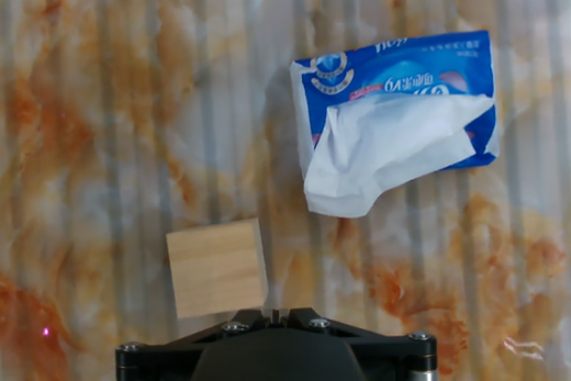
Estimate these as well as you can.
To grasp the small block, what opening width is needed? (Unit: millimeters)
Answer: 64 mm
